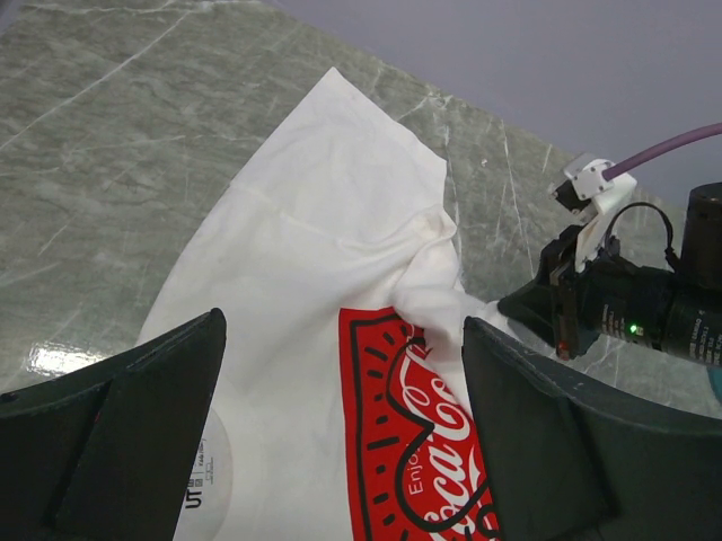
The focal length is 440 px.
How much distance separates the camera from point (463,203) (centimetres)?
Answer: 53.1 centimeters
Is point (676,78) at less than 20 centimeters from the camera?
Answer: no
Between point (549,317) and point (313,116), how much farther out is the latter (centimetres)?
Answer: 11.1 centimeters
